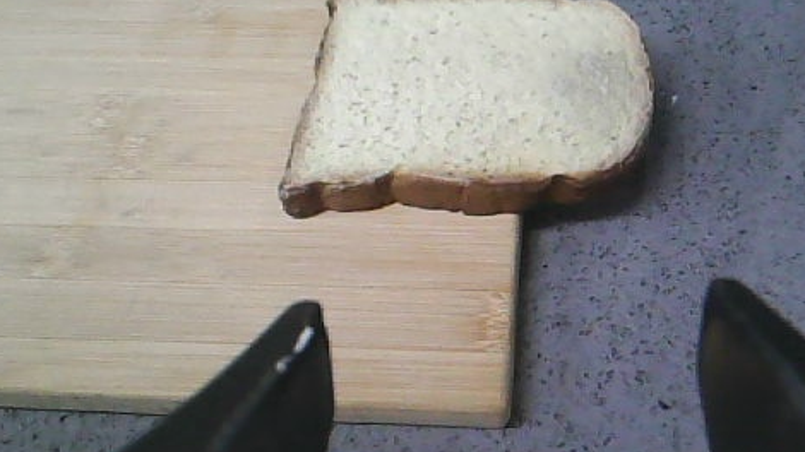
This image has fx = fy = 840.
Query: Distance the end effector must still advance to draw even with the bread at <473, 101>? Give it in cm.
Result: 21.4 cm
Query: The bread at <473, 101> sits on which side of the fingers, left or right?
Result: Left
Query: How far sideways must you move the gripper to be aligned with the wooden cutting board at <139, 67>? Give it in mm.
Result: Left by 166 mm
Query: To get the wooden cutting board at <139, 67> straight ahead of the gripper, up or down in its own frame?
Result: Down
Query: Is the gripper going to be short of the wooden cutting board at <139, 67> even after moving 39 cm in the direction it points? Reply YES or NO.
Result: NO
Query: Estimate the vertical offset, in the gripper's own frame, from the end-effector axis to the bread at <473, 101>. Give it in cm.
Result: Down by 3.7 cm
